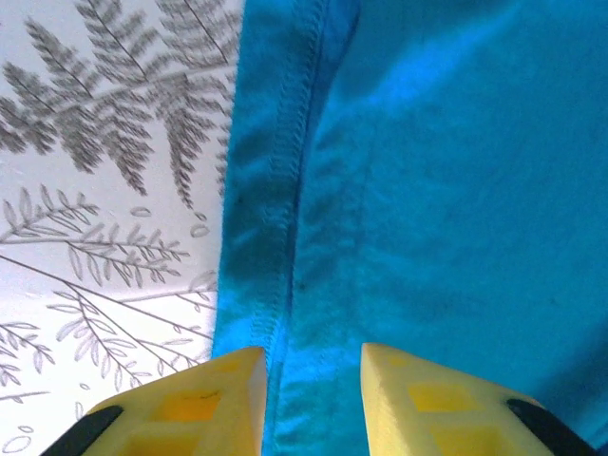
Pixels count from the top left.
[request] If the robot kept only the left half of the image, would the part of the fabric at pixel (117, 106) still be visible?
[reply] Yes.
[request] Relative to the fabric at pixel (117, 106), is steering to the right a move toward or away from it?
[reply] Away from.
